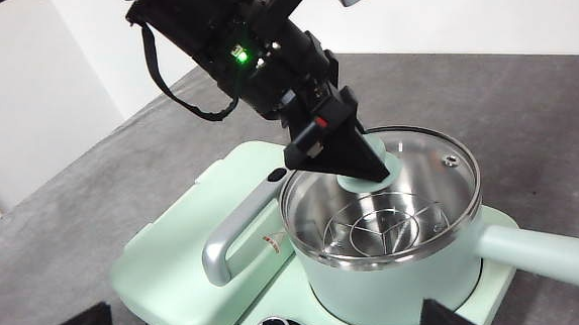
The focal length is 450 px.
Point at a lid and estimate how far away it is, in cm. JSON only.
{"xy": [351, 227], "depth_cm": 38.0}
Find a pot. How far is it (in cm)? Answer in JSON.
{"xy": [422, 260], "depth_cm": 31.5}
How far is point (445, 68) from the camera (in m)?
0.73
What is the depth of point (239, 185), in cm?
52.8
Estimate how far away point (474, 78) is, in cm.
68.5
